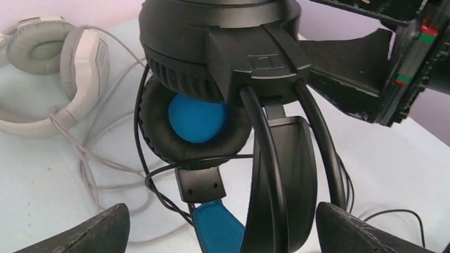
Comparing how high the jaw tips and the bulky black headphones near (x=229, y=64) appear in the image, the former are lower.
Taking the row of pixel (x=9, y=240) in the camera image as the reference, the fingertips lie above it.
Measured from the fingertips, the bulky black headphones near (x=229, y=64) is 6.8 cm away.
